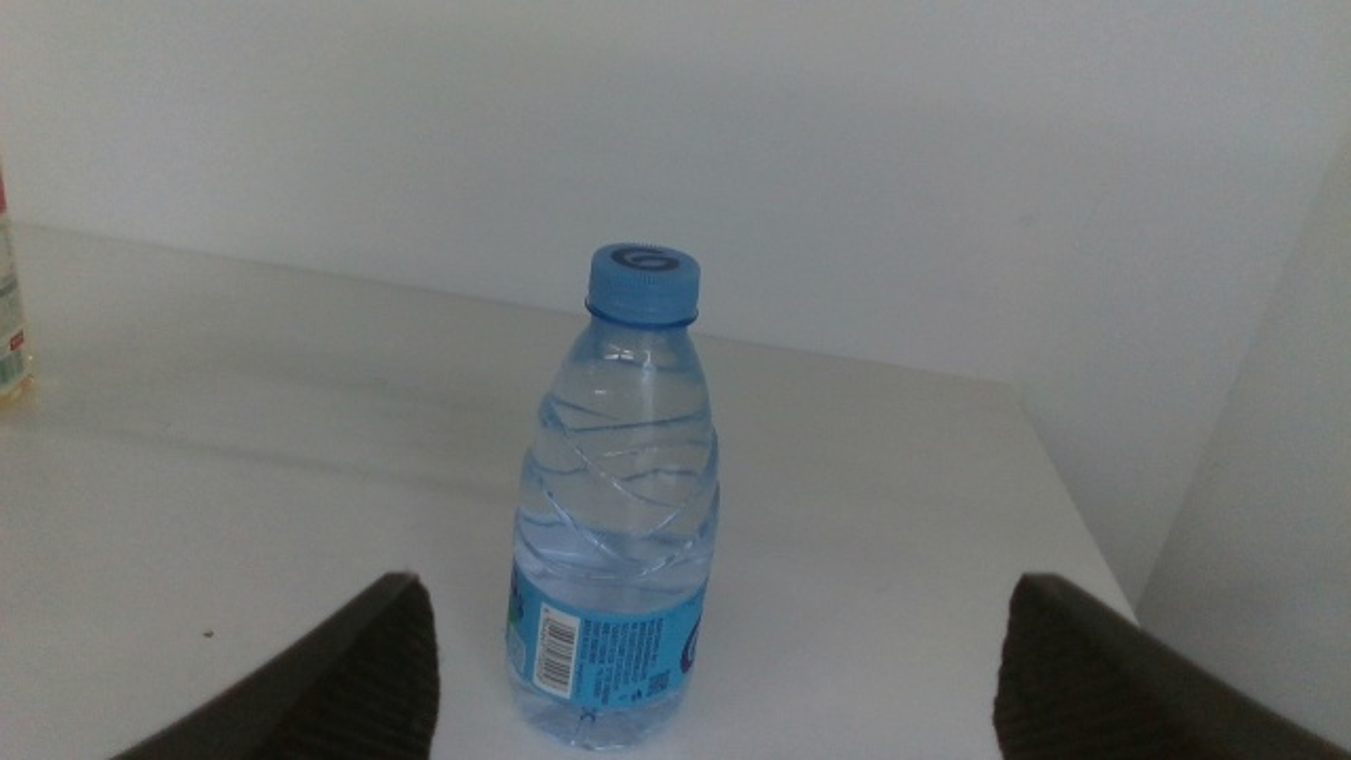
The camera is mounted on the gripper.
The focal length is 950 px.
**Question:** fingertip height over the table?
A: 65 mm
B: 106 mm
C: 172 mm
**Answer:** C

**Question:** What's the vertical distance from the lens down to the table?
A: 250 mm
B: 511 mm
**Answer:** A

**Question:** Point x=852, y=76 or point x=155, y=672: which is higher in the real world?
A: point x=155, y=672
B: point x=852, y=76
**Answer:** B

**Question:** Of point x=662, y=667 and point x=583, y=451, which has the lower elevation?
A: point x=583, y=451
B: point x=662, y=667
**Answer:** B

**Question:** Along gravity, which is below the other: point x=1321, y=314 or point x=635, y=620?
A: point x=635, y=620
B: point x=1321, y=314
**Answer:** A

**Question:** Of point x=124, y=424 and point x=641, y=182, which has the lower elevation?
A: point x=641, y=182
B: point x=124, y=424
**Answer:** B

